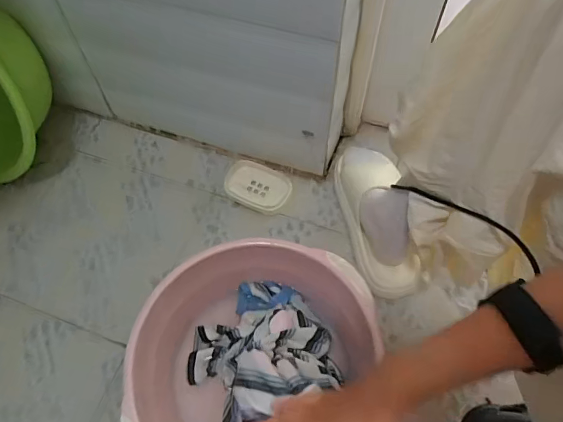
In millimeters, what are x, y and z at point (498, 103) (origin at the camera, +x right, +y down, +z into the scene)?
(194, -97, 391)

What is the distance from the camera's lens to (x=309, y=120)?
2.220 ft

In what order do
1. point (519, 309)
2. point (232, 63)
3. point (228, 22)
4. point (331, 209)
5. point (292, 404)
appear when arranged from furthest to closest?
point (331, 209), point (232, 63), point (228, 22), point (292, 404), point (519, 309)

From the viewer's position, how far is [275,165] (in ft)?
2.64

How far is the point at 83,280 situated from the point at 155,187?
0.20m

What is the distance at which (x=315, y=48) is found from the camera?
561mm

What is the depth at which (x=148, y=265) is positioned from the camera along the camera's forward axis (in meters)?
0.70

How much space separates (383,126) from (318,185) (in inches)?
6.98

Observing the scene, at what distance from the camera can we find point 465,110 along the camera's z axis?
1.345 feet

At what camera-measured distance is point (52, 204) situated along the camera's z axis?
776 millimetres

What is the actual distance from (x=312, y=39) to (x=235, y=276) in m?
0.35

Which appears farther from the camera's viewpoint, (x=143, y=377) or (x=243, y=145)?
(x=243, y=145)

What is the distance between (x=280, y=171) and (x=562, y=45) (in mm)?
516

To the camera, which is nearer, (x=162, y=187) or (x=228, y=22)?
(x=228, y=22)

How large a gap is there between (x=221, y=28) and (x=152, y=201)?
338 mm

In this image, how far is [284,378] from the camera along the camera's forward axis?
1.467ft

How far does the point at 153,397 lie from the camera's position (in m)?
0.57

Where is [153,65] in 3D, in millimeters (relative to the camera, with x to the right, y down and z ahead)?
(-209, -237, 692)

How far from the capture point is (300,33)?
548mm

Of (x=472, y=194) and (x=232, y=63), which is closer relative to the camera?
(x=472, y=194)

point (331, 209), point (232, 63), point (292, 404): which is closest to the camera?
point (292, 404)

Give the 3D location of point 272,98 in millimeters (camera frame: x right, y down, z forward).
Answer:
(-15, -174, 661)

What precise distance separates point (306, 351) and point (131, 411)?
0.22 meters
